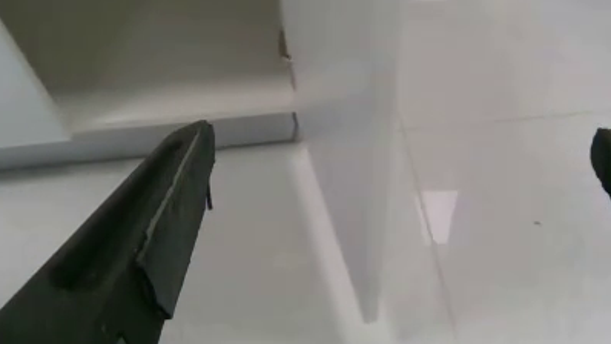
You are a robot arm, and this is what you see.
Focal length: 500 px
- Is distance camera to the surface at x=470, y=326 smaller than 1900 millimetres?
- Yes
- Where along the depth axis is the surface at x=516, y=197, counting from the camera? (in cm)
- 87.8 centimetres
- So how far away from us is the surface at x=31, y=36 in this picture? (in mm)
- 1005 millimetres
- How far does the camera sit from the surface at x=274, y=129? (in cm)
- 97.7 centimetres
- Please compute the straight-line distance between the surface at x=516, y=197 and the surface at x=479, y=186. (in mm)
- 68 millimetres
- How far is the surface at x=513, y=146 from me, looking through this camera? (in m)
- 0.949 metres
